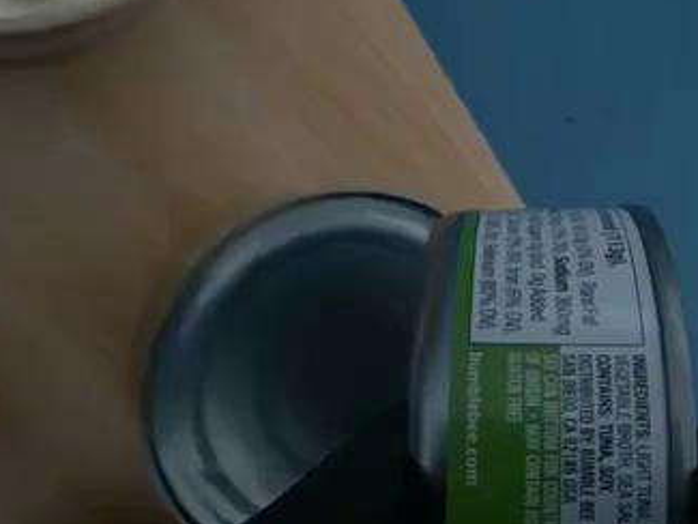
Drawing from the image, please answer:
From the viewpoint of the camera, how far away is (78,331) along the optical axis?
6.13 inches

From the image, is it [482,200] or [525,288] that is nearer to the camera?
[525,288]

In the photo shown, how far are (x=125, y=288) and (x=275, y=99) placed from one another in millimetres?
52

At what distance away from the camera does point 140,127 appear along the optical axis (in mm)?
156

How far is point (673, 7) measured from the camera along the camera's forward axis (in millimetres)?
240

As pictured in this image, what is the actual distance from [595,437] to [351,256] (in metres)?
0.062

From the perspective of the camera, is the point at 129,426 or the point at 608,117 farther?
the point at 608,117

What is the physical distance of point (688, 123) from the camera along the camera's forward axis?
0.247m

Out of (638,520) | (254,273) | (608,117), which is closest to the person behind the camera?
(638,520)

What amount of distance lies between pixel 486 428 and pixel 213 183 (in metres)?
0.101

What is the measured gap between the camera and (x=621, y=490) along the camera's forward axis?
7.2cm

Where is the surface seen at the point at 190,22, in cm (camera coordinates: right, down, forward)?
(-3.2, -5.0, 15.7)

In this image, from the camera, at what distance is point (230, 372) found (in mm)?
124

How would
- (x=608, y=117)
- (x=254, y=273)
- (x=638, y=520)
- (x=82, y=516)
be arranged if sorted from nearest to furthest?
(x=638, y=520) → (x=254, y=273) → (x=82, y=516) → (x=608, y=117)

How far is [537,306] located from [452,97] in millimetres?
101

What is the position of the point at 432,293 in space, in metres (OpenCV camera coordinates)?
(0.011, 0.004, 0.093)

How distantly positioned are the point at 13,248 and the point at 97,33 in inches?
1.81

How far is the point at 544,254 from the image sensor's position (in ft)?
0.300

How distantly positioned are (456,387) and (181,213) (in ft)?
0.314

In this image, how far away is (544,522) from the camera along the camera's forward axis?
0.073 meters

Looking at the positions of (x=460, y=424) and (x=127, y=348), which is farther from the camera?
(x=127, y=348)

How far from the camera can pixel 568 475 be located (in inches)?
2.88

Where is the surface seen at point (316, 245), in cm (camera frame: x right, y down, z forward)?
(-0.5, -0.3, 12.5)
